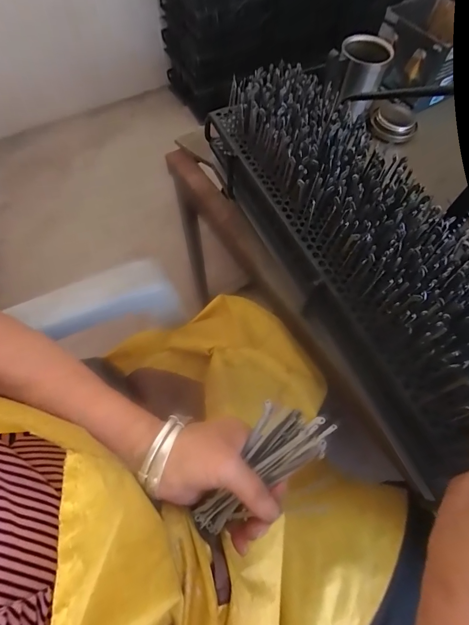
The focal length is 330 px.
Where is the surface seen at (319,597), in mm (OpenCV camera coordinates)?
(76, 257, 294)

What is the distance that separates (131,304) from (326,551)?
320 mm

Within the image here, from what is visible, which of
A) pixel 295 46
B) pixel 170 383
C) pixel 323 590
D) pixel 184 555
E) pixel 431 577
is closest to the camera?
pixel 431 577

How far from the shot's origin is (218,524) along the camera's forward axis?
10.11 inches

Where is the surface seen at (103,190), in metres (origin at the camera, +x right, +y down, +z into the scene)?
(-0.453, -0.423, 1.127)

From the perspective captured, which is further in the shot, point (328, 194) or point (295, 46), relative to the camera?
point (295, 46)

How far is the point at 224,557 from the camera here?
0.841ft

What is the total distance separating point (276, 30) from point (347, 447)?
131.1 centimetres

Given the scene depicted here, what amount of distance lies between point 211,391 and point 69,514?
21.5 cm

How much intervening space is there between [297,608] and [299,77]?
566mm

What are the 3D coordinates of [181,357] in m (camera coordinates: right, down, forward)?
(-0.064, 0.055, 0.396)

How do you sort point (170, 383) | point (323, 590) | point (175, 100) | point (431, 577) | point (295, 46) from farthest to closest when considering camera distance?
point (175, 100), point (295, 46), point (170, 383), point (323, 590), point (431, 577)

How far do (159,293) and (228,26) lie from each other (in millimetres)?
1106

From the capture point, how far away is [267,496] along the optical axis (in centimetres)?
24.7

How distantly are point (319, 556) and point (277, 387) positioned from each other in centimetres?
16.5

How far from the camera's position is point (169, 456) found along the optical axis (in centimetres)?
23.8

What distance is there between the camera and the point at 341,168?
33.7 cm

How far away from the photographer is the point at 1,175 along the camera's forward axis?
118.2 cm

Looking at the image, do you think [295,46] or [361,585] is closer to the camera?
[361,585]

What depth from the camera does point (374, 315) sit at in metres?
0.312

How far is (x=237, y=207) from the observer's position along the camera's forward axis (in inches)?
19.22

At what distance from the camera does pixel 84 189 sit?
112.8cm
